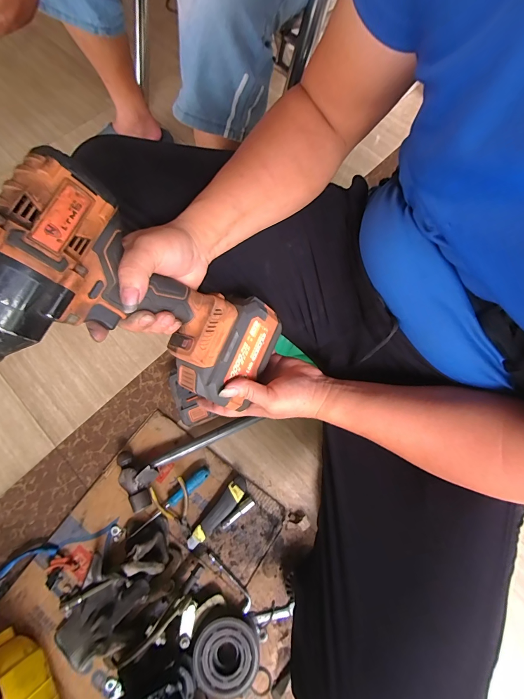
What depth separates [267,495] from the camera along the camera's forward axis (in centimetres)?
64.8

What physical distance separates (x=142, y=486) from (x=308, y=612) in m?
0.430

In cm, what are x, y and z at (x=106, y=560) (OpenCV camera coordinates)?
(-30.3, 41.1, 60.5)

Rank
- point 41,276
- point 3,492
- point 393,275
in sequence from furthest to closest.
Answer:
point 3,492 > point 393,275 > point 41,276

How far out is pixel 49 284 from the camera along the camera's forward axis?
8.55 inches

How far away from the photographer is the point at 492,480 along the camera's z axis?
0.892 feet

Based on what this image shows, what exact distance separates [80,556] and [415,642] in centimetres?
63.0

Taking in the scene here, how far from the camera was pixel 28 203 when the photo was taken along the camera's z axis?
0.208 metres

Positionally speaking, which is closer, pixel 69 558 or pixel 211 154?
pixel 211 154

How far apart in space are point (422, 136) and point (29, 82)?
139.5 cm

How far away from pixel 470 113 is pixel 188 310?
10.23 inches

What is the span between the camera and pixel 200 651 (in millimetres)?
537

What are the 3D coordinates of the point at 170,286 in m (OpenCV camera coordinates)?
(-0.088, -0.060, 0.300)

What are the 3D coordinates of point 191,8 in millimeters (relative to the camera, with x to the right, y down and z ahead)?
(-88, -424, 386)

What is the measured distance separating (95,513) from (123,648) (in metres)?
0.234

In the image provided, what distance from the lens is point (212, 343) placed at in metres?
0.325

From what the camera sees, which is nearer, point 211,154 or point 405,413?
point 405,413

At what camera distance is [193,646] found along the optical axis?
54.5 cm

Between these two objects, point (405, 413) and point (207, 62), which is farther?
point (207, 62)

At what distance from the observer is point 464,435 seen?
0.926 feet

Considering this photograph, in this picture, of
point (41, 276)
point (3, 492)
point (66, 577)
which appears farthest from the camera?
point (3, 492)

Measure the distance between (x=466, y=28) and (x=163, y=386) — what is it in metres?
0.708

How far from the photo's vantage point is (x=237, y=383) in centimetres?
33.4
